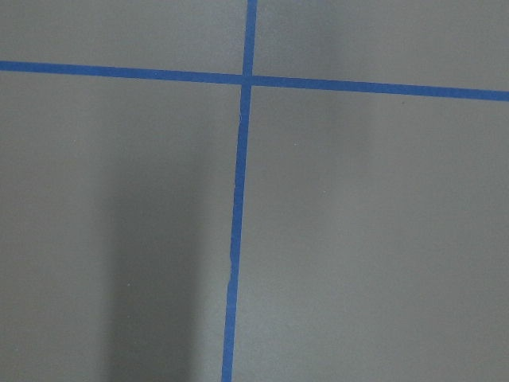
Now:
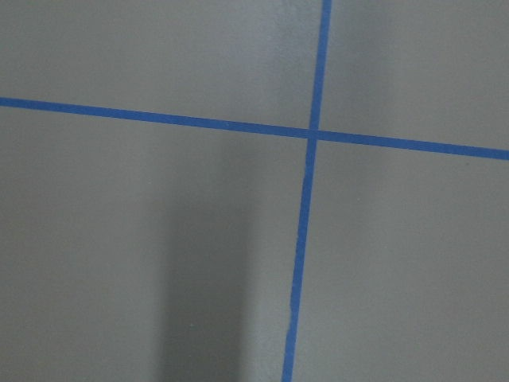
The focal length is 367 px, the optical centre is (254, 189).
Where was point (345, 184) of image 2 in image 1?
[283, 130]
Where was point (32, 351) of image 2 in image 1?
out of view
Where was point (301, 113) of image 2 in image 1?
[233, 58]
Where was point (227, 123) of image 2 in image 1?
[155, 72]
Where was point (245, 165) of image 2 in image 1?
[178, 116]
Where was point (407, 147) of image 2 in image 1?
[343, 89]
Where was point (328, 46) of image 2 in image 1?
out of view
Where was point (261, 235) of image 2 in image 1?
[199, 188]
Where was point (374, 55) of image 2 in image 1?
out of view
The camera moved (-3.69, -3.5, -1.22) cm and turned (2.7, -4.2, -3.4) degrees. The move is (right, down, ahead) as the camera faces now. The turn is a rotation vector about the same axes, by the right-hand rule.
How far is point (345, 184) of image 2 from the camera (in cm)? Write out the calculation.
Match in image 1: (283, 130)
Lens distortion: small
With the camera's turn undone = (283, 130) rotated by (-2.7, 4.2, 3.4) degrees = (313, 150)
Disparity in y = 150 - 184 = -34 px
Pixels from centre = 150 - 189 = -39 px
Depth = (focal length · move down - pixels from centre · move ahead) / disparity = (367 · (-3.5) - (-39) · (-1.22)) / (-34) = (-1284.5 - 47.58) / (-34) = -1332.08 / (-34) = 39.2 cm
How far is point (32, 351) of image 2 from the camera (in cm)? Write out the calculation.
Match in image 1: out of view, so can't triangulate
Depth by eye ≈ 39.6 cm
